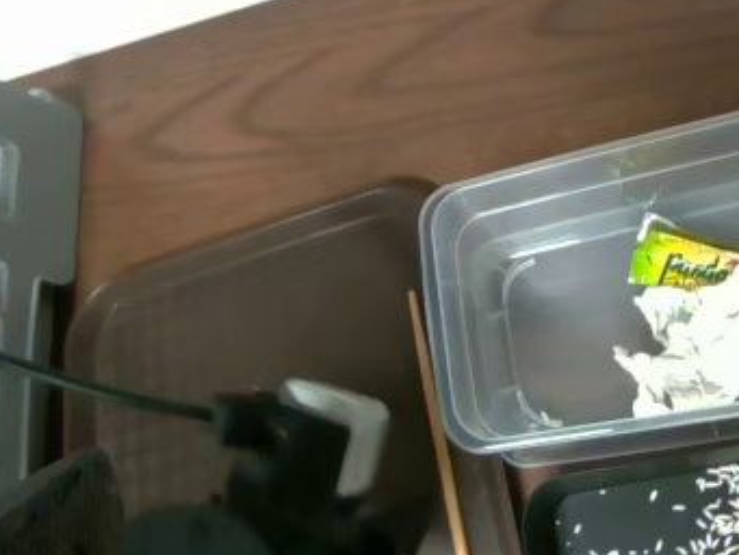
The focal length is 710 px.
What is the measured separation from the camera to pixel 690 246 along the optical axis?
0.361 meters

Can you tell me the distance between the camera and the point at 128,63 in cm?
62.6

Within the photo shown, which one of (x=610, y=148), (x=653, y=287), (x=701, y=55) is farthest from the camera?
(x=701, y=55)

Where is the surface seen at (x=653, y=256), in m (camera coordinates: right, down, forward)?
(0.160, -0.012, 0.379)

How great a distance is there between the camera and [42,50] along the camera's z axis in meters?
0.645

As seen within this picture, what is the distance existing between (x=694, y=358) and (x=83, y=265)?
455mm

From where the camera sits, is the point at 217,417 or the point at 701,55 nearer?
the point at 217,417

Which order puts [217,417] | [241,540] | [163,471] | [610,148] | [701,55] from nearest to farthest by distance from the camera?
[241,540] → [217,417] → [610,148] → [701,55] → [163,471]

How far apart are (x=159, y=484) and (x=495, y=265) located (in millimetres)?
267

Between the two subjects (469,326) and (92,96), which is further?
(92,96)

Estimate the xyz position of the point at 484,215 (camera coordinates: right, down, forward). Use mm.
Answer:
(63, -33, 374)

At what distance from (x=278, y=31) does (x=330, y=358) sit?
0.274 m

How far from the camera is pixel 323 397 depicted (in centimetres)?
30.3

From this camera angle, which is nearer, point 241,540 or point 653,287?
point 241,540

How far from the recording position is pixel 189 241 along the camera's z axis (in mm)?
543

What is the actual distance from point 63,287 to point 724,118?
19.01 inches

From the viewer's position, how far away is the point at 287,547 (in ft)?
0.955

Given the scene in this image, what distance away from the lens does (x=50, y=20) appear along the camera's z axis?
60.9 centimetres

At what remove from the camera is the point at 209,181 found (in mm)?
552

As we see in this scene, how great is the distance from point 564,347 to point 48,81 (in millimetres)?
521

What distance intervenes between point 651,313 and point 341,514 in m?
0.200

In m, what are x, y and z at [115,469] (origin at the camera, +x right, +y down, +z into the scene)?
(-0.171, 0.131, 0.508)

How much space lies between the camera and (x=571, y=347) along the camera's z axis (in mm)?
401
